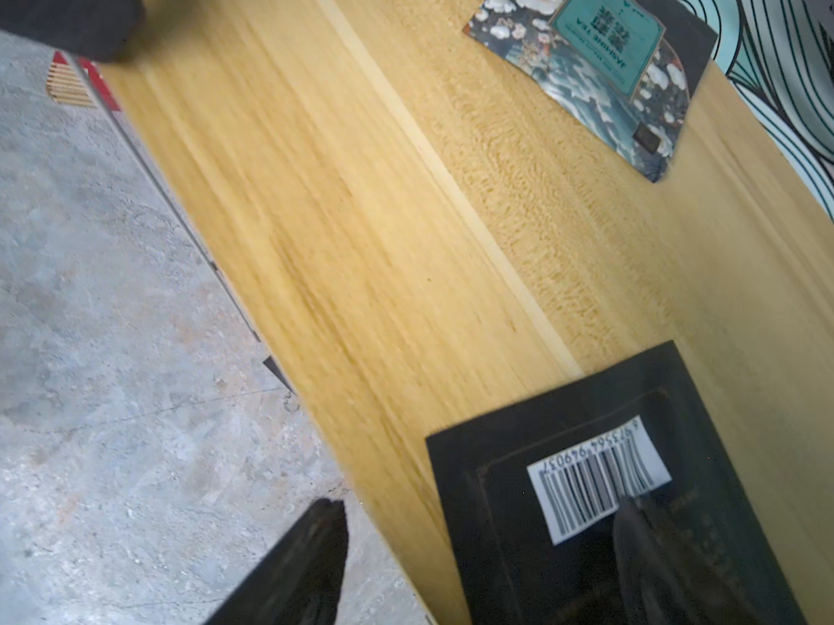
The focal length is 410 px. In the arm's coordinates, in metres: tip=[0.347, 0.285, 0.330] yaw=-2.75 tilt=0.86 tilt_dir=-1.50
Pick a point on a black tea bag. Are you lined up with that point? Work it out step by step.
Black tea bag: pixel (515, 495)
Where the gripper would land if lowered straight down: (475, 519)
Gap right in the picture ≈ 0.007 m
Gap up in the picture ≈ 0.005 m
Picture right, in the arm's axes = (cos(yaw), sin(yaw)) = (cos(-2.75), sin(-2.75)) = (-0.924, -0.382)
Picture up, in the arm's axes = (-sin(yaw), cos(yaw)) = (0.382, -0.924)
Move = gap right × picture right + gap up × picture up = 0.007 × (-0.924, -0.382) + 0.005 × (0.382, -0.924) = (-0.005, -0.007) m
Target = tip + move = (0.347, 0.285) + (-0.005, -0.007) = (0.342, 0.278) m
Length of the move = √((-0.005)² + (-0.007)²) = 0.009 m
Lined up (within 0.02 m)? 0.009 < 0.02, so yes
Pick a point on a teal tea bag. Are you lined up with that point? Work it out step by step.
Teal tea bag: pixel (592, 47)
Where the gripper would land if lowered straight down: (475, 519)
Gap right in the picture ≈ 0.041 m
Gap up in the picture ≈ 0.139 m
Picture right, in the arm's axes = (cos(yaw), sin(yaw)) = (cos(-2.75), sin(-2.75)) = (-0.924, -0.382)
Picture up, in the arm's axes = (-sin(yaw), cos(yaw)) = (0.382, -0.924)
Move = gap right × picture right + gap up × picture up = 0.041 × (-0.924, -0.382) + 0.139 × (0.382, -0.924) = (0.015, -0.144) m
Target = tip + move = (0.347, 0.285) + (0.015, -0.144) = (0.362, 0.141) m
Length of the move = √(0.015² + (-0.144)²) = 0.145 m
Lined up (within 0.02 m)? 0.145 ≥ 0.02, so no
